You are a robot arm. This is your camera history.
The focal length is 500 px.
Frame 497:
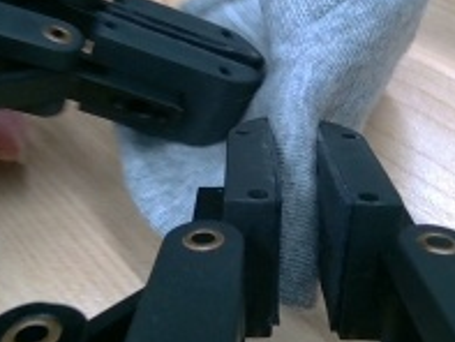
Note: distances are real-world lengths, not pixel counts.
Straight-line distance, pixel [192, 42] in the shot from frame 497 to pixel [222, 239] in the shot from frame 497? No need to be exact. 6 cm.
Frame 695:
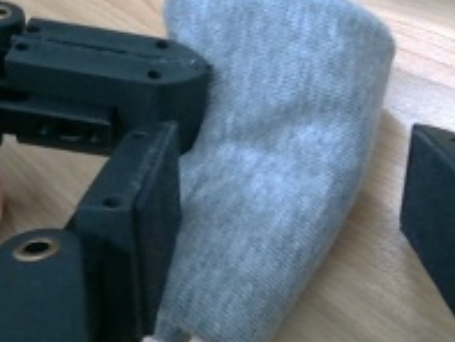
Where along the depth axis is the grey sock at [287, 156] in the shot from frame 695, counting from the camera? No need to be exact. 10 cm.
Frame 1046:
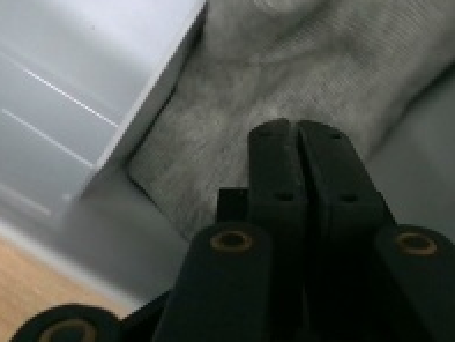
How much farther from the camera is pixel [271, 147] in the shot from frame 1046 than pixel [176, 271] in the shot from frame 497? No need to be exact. 3 cm.
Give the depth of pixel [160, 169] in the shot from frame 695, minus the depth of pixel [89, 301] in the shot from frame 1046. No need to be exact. -8 cm.
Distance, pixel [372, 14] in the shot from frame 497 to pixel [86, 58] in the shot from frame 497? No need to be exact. 6 cm.
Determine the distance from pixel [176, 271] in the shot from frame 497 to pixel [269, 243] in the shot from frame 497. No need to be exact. 2 cm.
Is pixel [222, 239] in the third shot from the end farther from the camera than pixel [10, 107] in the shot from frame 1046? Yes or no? No.
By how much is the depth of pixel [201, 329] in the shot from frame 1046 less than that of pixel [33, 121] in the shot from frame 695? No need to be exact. 5 cm.
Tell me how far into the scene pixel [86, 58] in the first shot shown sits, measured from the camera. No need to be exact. 11 cm.
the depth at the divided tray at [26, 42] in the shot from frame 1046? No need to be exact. 15 cm.
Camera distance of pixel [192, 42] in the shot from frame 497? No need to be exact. 12 cm.
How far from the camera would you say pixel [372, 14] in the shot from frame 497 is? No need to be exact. 9 cm.
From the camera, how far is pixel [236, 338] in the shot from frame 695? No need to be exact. 10 cm.
